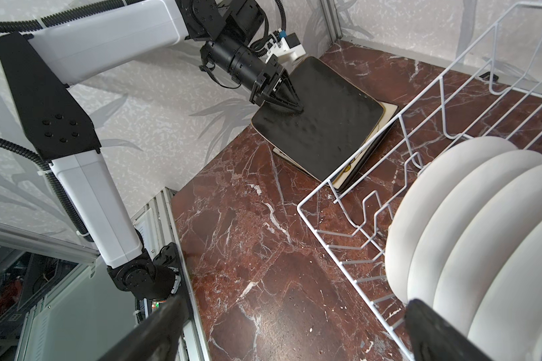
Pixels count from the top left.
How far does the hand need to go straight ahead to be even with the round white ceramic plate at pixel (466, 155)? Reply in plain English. Measured along the approach axis, the fingertips are short of the round white ceramic plate at pixel (466, 155) by 12.6 cm.
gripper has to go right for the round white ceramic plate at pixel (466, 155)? yep
